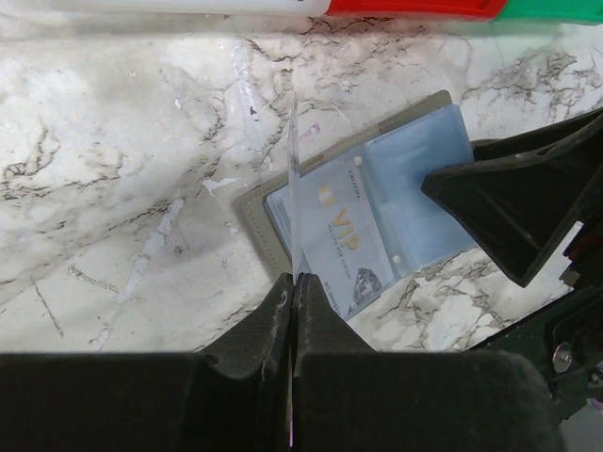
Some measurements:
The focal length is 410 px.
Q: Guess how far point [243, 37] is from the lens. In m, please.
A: 0.218 metres
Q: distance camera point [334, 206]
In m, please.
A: 0.241 metres
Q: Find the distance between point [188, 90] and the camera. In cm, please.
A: 21.0 centimetres
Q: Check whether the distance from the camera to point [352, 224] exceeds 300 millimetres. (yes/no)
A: no
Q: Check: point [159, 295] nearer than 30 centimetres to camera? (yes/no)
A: yes
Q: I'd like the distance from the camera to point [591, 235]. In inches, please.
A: 6.8 inches
